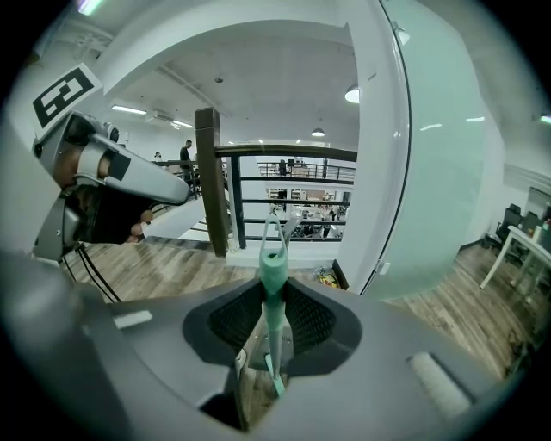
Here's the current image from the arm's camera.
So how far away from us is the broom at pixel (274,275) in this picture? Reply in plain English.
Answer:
I'd estimate 0.10 m.
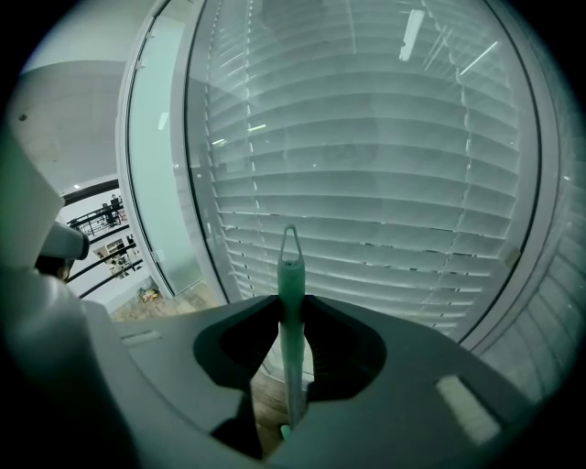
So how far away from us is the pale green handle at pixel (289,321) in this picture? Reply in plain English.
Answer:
I'd estimate 0.10 m.
